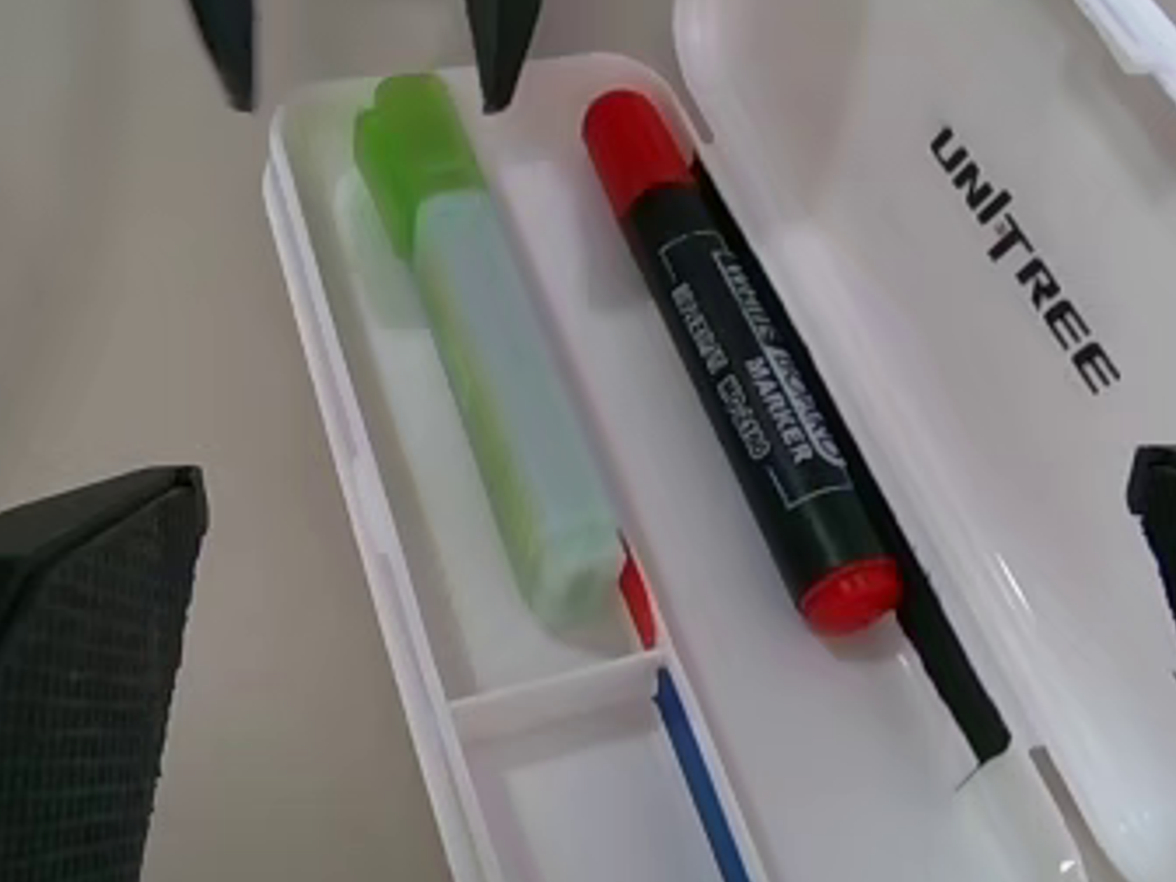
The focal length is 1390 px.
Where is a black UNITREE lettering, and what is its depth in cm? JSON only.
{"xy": [988, 201], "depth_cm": 22.1}
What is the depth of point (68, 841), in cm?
7.5
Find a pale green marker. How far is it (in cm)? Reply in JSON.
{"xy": [414, 148], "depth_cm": 27.1}
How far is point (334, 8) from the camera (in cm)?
32.8
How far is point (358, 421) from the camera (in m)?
0.235
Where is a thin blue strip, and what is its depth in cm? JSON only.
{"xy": [670, 698], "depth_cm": 22.0}
